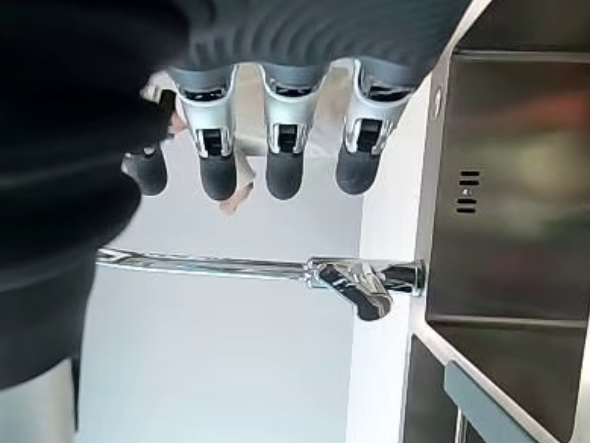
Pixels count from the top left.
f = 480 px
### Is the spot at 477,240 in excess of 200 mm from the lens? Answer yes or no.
Yes.

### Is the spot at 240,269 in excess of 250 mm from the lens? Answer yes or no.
Yes.

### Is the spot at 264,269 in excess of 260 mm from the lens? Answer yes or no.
Yes.

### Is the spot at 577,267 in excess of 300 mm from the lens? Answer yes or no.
Yes.

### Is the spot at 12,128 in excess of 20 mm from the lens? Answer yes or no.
Yes.

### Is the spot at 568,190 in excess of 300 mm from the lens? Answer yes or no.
Yes.

